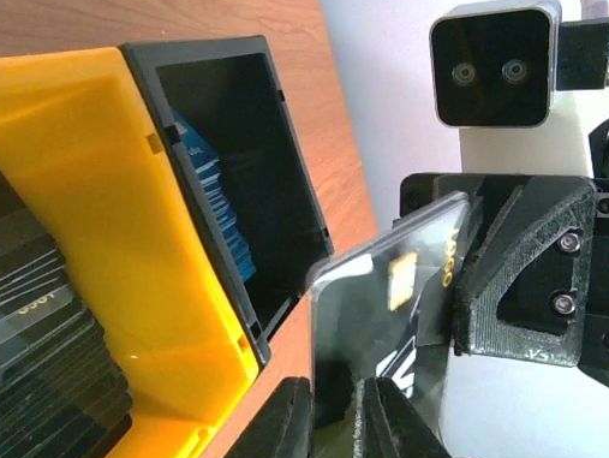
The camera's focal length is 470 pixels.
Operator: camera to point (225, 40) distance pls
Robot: 9 inches or so.
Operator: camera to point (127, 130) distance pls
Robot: 7 inches or so.
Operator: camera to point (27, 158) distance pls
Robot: 7 inches or so.
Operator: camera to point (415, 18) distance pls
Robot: 25 inches or so.
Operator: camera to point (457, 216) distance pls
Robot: 4 inches or so.
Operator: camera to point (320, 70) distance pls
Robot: 23 inches or so.
